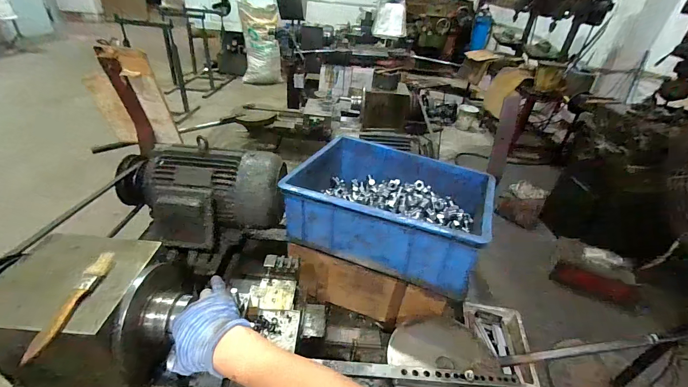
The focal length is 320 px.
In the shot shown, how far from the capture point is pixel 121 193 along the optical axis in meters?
0.753

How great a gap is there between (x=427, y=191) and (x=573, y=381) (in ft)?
4.673

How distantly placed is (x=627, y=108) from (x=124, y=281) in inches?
99.43

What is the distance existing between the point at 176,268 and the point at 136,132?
491mm

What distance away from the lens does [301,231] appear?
673 millimetres

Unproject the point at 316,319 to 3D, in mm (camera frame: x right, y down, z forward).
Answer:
(-50, 228, 575)

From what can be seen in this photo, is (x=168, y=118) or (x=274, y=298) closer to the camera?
(x=274, y=298)

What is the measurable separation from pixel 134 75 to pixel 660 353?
2.011 meters

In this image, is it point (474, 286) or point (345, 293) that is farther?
point (474, 286)

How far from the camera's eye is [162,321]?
43.9cm

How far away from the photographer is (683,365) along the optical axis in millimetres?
1191

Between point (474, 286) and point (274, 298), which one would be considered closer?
point (274, 298)

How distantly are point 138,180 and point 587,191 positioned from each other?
7.896 ft

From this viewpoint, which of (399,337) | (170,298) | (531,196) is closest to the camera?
(170,298)

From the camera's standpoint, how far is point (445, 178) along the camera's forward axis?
32.05 inches

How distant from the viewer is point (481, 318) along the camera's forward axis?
74.9cm

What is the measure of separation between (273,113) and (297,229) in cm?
88.7

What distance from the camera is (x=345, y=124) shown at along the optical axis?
4.537ft

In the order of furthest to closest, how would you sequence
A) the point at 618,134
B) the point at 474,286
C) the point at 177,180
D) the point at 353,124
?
the point at 618,134
the point at 353,124
the point at 474,286
the point at 177,180

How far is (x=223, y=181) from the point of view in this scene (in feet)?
2.356

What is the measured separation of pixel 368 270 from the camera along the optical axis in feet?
2.194

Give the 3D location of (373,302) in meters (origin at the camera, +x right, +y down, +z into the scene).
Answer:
(0.066, 0.243, 0.707)

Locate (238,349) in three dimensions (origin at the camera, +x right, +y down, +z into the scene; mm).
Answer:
(-118, 175, 355)
